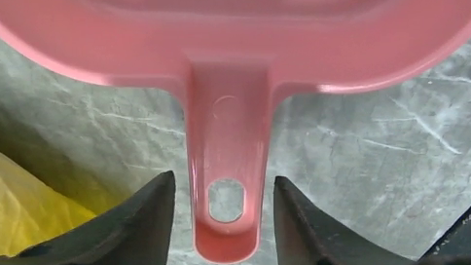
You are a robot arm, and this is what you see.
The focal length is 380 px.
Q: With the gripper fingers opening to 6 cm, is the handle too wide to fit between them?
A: no
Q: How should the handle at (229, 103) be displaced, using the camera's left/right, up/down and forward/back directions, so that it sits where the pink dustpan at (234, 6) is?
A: right by 0.1 cm, up by 3.3 cm and forward by 1.1 cm
